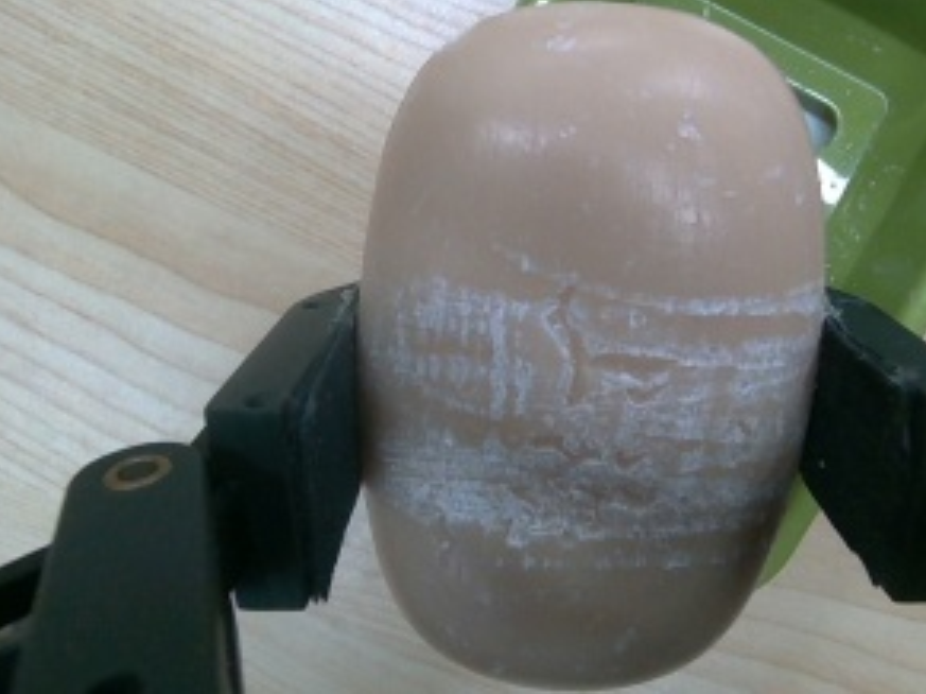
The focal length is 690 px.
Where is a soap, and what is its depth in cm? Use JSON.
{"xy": [590, 288], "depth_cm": 6.9}
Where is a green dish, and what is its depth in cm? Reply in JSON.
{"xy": [905, 36], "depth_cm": 13.5}
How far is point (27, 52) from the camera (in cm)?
15.5
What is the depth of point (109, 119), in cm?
15.7
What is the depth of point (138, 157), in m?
0.16
